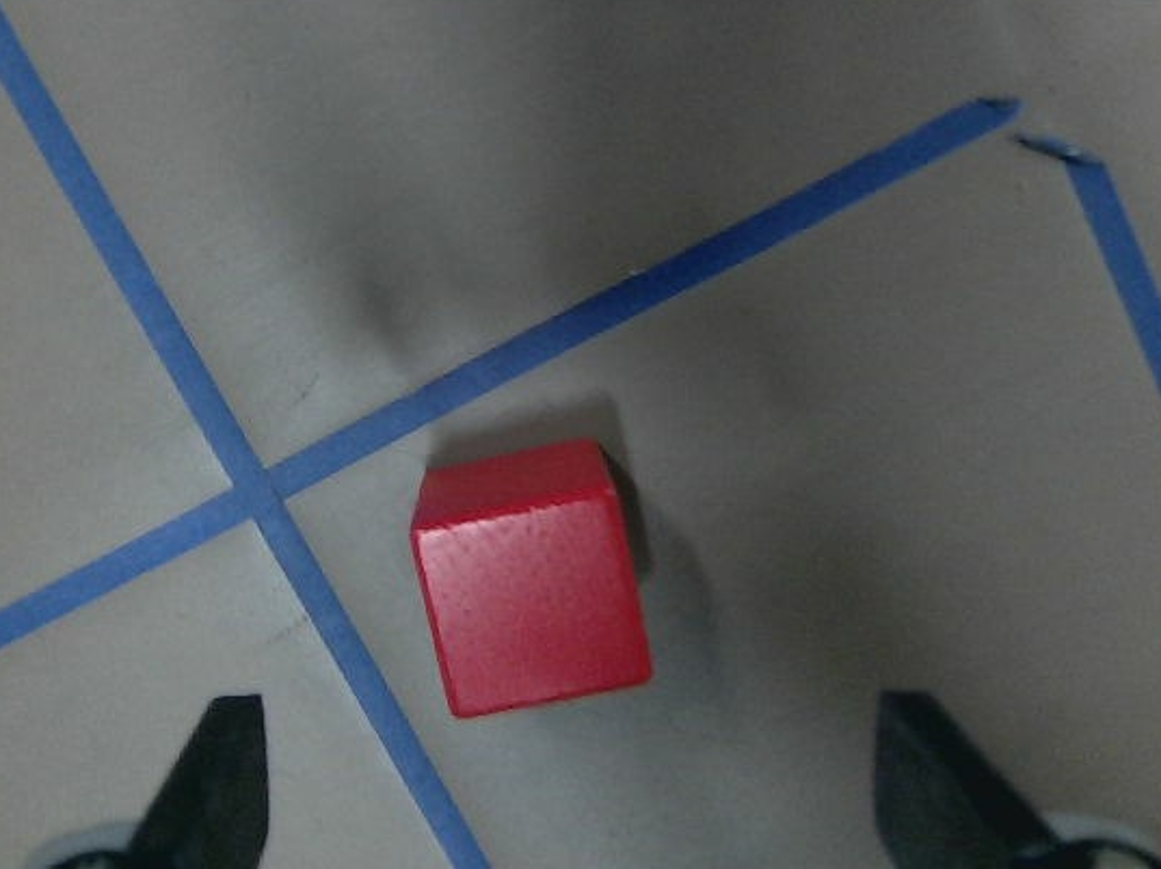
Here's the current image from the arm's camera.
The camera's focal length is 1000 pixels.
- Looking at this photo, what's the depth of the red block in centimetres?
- Around 22.7 cm.
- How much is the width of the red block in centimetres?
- Approximately 4.7 cm.
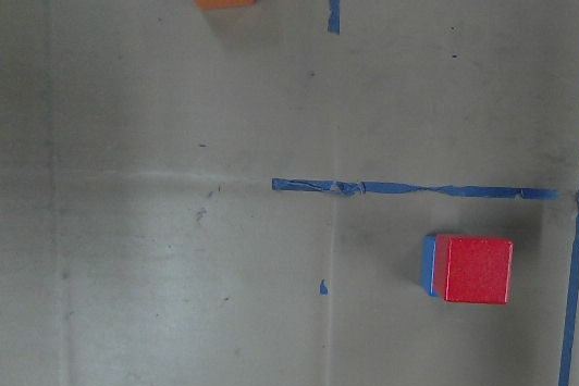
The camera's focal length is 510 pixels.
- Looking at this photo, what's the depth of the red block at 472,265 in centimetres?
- Around 38.7 cm.
